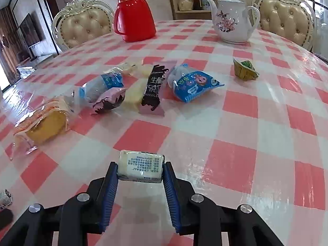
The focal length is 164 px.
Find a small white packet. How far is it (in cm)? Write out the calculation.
Location: (141, 167)
Opposite edges: (138, 182), (141, 152)
Apparent size = √((141 - 138)² + (182 - 152)²) = 30 px
Actual size ≈ 2.4 cm
Distance = focal length · actual size / apparent size = 164 · 2.4 / 30 = 13.1 cm
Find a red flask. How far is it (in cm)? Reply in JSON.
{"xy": [133, 14], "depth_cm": 48.8}
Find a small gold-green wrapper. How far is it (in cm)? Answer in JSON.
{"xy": [245, 70], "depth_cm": 23.3}
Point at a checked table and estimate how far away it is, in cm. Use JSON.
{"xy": [259, 136], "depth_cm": 16.3}
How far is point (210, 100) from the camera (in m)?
0.23
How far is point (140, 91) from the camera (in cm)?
25.3
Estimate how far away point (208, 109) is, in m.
0.22
